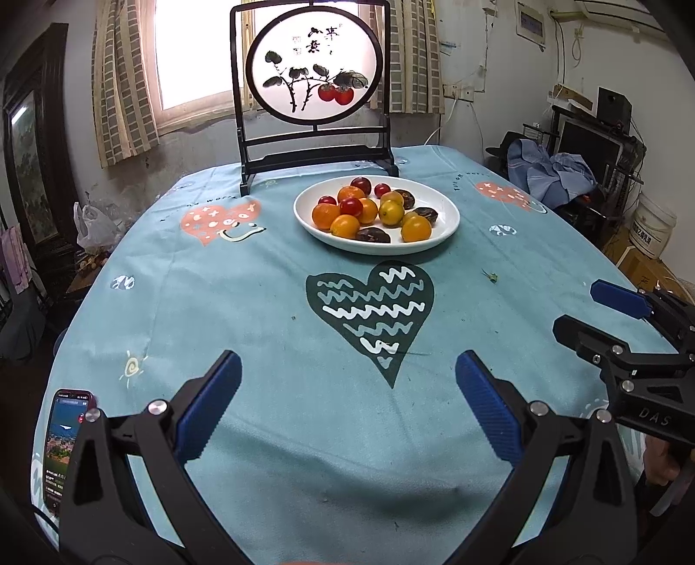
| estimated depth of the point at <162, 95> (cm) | 84.7 |
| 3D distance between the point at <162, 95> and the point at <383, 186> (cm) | 127.6 |
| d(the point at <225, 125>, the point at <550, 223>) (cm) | 124.0 |
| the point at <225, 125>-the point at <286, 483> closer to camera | point at <286, 483> |
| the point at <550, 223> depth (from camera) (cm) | 41.1 |
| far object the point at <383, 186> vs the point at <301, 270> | point at <383, 186> |
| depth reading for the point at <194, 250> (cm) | 35.9 |
